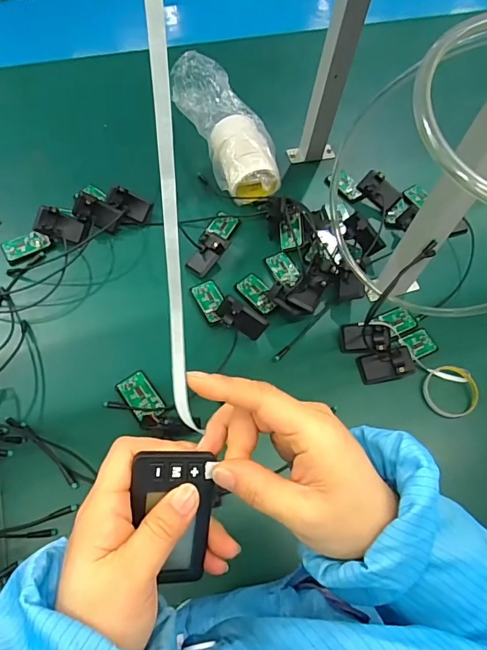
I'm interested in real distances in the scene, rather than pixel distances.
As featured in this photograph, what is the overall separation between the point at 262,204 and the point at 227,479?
675 mm

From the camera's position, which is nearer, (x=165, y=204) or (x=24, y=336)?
(x=165, y=204)

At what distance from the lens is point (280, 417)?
0.239 metres

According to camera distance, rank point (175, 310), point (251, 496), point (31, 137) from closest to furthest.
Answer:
point (251, 496)
point (175, 310)
point (31, 137)

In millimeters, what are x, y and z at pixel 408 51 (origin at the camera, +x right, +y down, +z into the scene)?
(288, -477, 757)

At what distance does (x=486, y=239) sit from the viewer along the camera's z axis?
0.769 m

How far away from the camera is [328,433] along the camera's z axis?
9.30 inches

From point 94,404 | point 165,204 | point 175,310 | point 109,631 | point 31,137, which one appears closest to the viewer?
point 109,631

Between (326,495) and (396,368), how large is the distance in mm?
481

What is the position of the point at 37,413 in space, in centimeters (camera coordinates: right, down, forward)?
(-30.1, 12.9, 63.3)

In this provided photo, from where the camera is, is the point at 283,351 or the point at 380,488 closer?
the point at 380,488

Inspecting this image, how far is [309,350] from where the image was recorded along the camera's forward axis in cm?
71.0

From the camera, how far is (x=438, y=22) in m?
0.706

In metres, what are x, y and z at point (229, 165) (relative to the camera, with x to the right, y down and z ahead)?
(-0.026, -0.291, 0.790)

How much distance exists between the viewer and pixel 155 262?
744mm

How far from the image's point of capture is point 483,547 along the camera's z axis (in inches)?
10.28

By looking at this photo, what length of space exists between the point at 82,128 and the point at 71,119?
0.028 m

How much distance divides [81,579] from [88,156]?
2.838 feet

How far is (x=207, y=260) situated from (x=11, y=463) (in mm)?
430

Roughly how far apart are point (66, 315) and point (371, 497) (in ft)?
1.975

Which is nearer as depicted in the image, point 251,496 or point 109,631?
point 109,631

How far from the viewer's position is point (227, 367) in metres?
0.690

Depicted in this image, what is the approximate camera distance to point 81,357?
68.0cm
